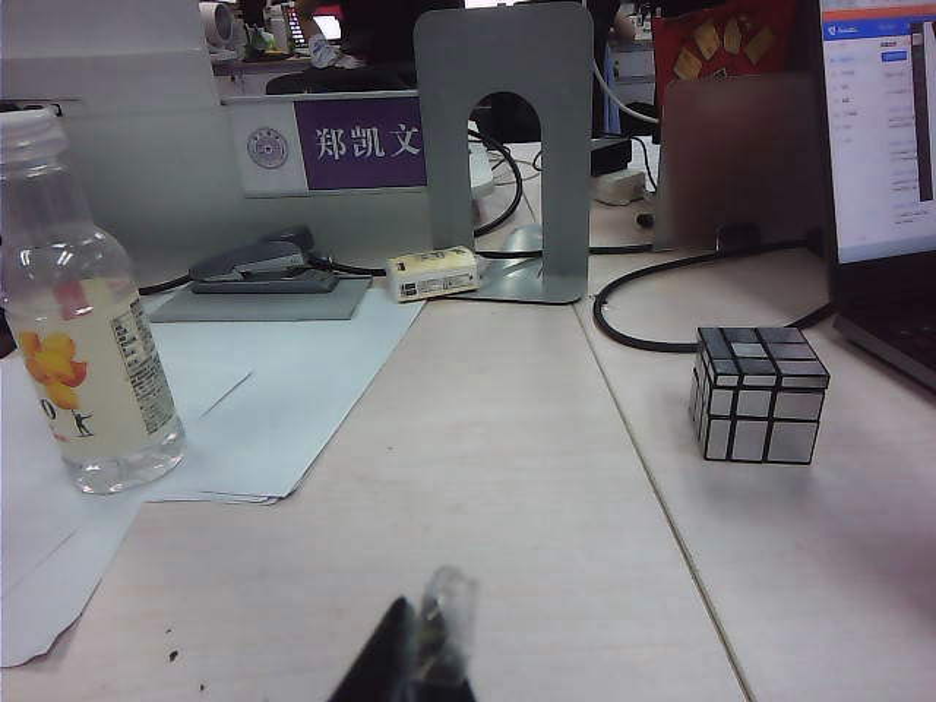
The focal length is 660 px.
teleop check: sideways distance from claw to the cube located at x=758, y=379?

0.153 m to the right.

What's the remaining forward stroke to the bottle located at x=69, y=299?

Roughly 0.229 m.

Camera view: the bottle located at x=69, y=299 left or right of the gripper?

Left.

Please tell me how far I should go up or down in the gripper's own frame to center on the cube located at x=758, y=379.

0.116 m down.

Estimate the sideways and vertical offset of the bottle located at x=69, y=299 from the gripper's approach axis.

0.197 m to the left; 0.070 m down.

